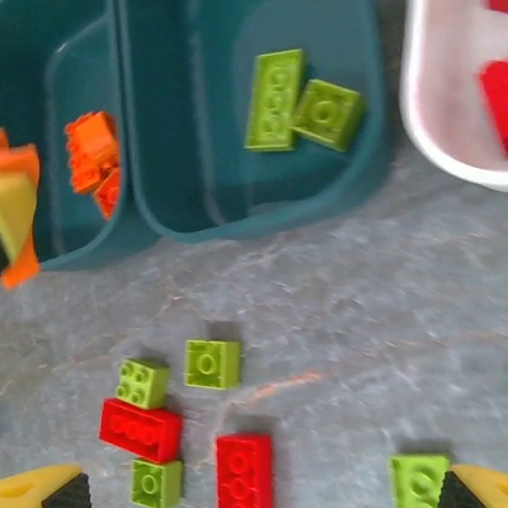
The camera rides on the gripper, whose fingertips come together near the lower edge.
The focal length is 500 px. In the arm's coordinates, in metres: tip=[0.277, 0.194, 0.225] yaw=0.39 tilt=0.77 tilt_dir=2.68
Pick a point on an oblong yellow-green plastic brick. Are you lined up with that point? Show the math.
Oblong yellow-green plastic brick: at (277, 70)
Going straight down, the gripper lands at: (469, 395)
Error right in the image ≈ -0.107 m
Error up in the image ≈ 0.210 m
Image right, in the arm's axes = (cos(yaw), sin(yaw)) = (cos(0.39), sin(0.39)) = (0.925, 0.380)
Image up, in the arm's axes = (-sin(yaw), cos(yaw)) = (-0.380, 0.925)
Move = error right · image right + error up · image up = -0.107 · (0.925, 0.380) + 0.210 · (-0.380, 0.925) = (-0.179, 0.154) m
New position = tip + move = (0.277, 0.194) + (-0.179, 0.154) = (0.098, 0.348) m
Distance to move = √((-0.179)² + 0.154²) = 0.236 m
Lined up (within 0.02 m)? 0.236 ≥ 0.02, so no
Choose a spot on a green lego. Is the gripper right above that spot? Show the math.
Green lego: at (418, 475)
Going straight down, the gripper lands at: (469, 395)
Error right in the image ≈ -0.026 m
Error up in the image ≈ -0.043 m
Image right, in the arm's axes = (cos(yaw), sin(yaw)) = (cos(0.39), sin(0.39)) = (0.925, 0.380)
Image up, in the arm's axes = (-sin(yaw), cos(yaw)) = (-0.380, 0.925)
Move = error right · image right + error up · image up = -0.026 · (0.925, 0.380) + (-0.043) · (-0.380, 0.925) = (-0.008, -0.050) m
New position = tip + move = (0.277, 0.194) + (-0.008, -0.050) = (0.269, 0.144) m
Distance to move = √((-0.008)² + (-0.050)²) = 0.051 m
Lined up (within 0.02 m)? 0.051 ≥ 0.02, so no
